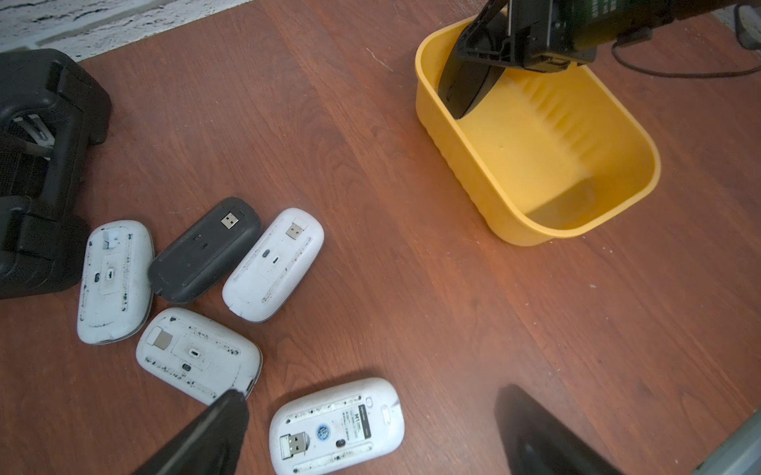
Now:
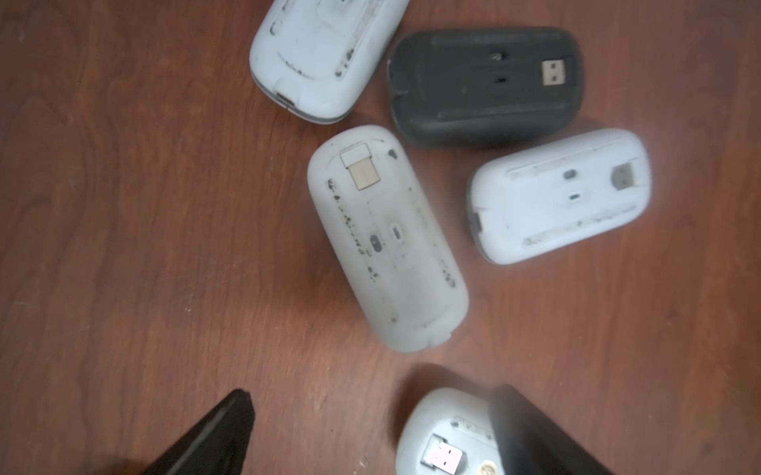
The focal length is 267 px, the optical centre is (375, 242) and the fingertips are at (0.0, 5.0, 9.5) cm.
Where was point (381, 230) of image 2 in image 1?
[185, 358]
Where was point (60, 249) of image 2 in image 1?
out of view
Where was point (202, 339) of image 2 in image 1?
out of view
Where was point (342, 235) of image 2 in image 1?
[167, 378]
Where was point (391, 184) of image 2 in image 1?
[179, 333]
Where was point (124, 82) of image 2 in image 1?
[28, 398]
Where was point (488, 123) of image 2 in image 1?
[212, 266]
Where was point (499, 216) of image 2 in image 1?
[240, 302]
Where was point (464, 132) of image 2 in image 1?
[204, 279]
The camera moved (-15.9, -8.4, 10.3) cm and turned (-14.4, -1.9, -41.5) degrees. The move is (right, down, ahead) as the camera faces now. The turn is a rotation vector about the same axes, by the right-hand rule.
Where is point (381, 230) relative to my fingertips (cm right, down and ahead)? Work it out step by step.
Same point in image 1: (185, 358)
Lens distortion: small
With the camera's turn undone = (185, 358) rotated by (14.4, 1.9, 41.5) degrees = (194, 146)
Parallax in x = 194 - 381 = -187 px
Pixels from centre = 194 - 375 = -181 px
Depth = (focal length * move right - pixels from centre * move ahead) / parallax = (267 * (-15.9) - (-181) * 10.3) / (-187) = (-4245.3 - (-1864.3)) / (-187) = -2381 / (-187) = 12.7 cm
Right of the camera = (x - centre x) * depth / focal length = (381 - 375) * 12.7 / 267 = 0.3 cm
Down from the camera = (y - centre y) * depth / focal length = (230 - 242) * 12.7 / 267 = -0.6 cm
From the fingertips = (right, down, depth) - fingertips = (0.3, -0.6, 12.7) - (0.0, 5.0, 9.5) = (0.3, -5.6, 3.2) cm
Between the fingers? no
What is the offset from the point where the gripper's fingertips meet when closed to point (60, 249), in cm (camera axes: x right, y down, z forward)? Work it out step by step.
Same point in image 1: out of view, so can't triangulate
Depth ≈ 14.1 cm
Right of the camera = (x - centre x) * depth / focal length = (60 - 375) * 14.1 / 267 = -16.6 cm
Down from the camera = (y - centre y) * depth / focal length = (249 - 242) * 14.1 / 267 = 0.4 cm
From the fingertips = (right, down, depth) - fingertips = (-16.6, 0.4, 14.1) - (0.0, 5.0, 9.5) = (-16.6, -4.6, 4.6) cm
Between the fingers? no
